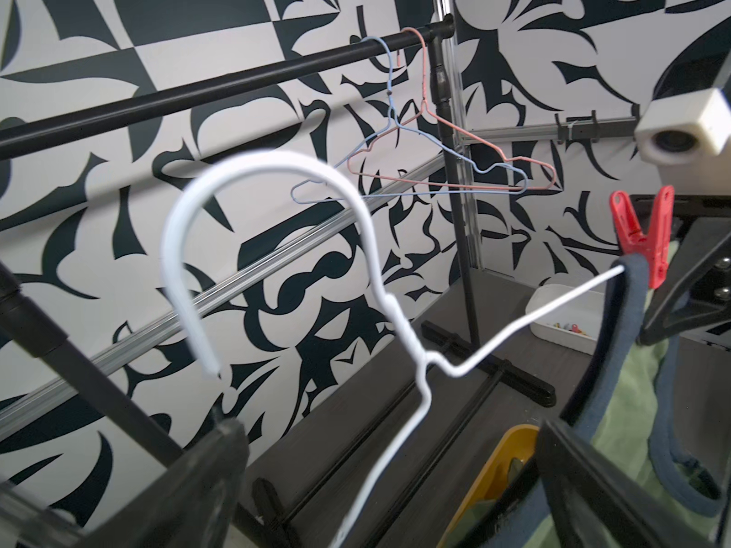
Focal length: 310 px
[request] Say the depth of point (180, 491).
[reply] about 3.1 inches
[request] Is point (66, 347) nearer than 20 inches to the camera or not?
[reply] yes
[request] Of point (416, 275) and point (699, 269), which sits deeper in the scene?
[reply] point (416, 275)
[request] When you look at this photo, can you tell me which of the two, point (603, 113) or point (146, 189), is positioned farther away from the camera that took it?
[reply] point (603, 113)
[request] Tell me the distance from the viewpoint to point (291, 243).
[reply] about 27.6 inches
